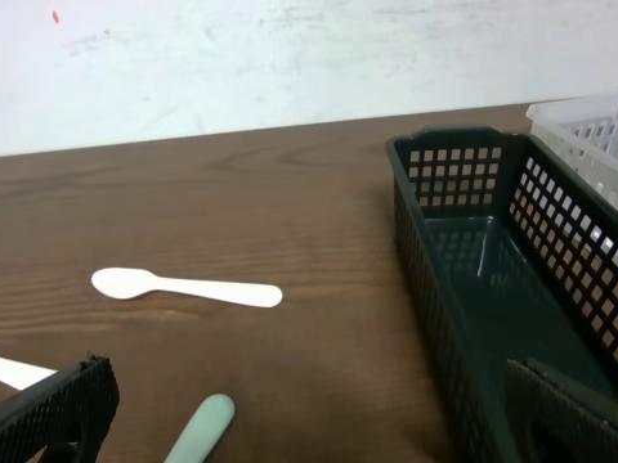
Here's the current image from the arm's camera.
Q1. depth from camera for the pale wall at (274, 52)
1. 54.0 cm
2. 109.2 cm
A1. 1.

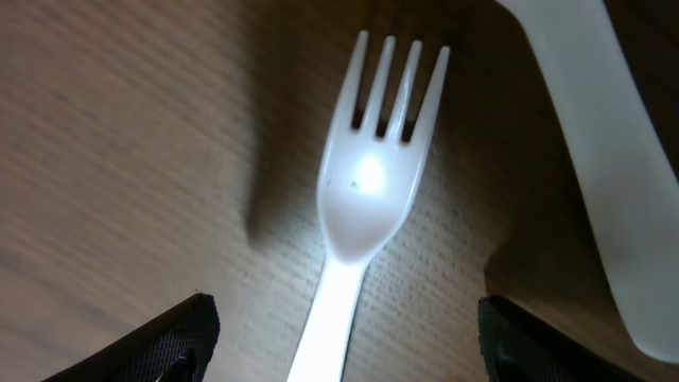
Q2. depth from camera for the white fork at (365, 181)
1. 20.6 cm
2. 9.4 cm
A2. 2.

